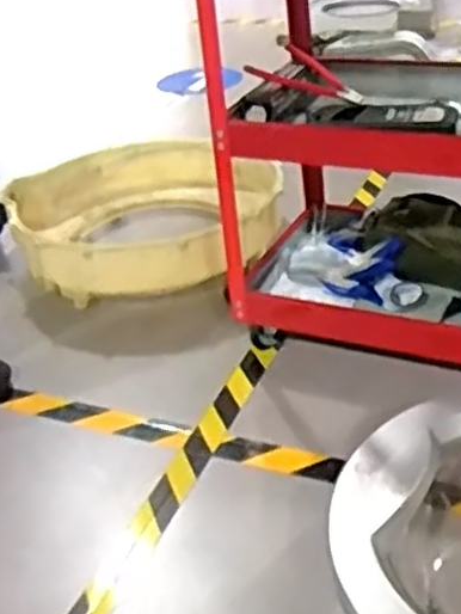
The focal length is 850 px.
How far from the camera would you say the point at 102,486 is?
1225 millimetres

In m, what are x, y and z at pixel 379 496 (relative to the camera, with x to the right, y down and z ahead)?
(0.162, 0.201, 0.959)

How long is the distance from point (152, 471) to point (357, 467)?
0.34 metres

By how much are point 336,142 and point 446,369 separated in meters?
0.38

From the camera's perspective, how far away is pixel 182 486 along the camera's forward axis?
1222 mm

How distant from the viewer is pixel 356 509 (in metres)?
0.95

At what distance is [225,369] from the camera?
140.3cm

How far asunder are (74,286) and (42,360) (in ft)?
0.53

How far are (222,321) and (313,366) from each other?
0.791 ft

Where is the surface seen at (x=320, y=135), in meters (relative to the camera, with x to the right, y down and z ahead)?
(0.134, -0.253, 1.238)

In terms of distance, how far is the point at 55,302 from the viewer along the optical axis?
163.3 cm

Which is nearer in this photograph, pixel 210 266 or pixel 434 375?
pixel 434 375

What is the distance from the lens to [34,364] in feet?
4.84

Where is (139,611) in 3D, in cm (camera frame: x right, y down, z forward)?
(-10.3, 34.4, 105.6)

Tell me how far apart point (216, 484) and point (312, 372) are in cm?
26.5

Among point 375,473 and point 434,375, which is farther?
point 434,375

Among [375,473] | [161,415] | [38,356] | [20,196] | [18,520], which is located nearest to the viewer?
[375,473]

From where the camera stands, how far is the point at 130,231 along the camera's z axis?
1.87 metres

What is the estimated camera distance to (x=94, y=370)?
1447 millimetres

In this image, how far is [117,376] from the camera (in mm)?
1427

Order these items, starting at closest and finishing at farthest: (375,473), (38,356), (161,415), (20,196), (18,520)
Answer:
(375,473) → (18,520) → (161,415) → (38,356) → (20,196)

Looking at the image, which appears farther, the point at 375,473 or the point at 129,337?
the point at 129,337

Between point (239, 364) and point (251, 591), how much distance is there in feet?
1.40
